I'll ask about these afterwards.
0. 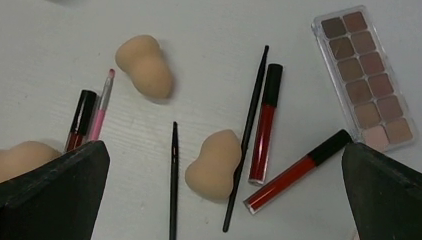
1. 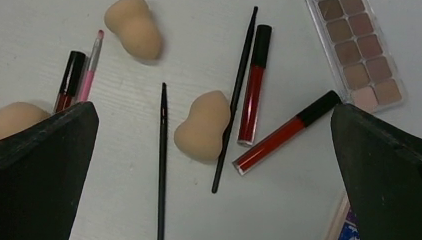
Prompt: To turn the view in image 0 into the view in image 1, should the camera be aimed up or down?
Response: down

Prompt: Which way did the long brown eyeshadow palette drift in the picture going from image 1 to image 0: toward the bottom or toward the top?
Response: toward the bottom

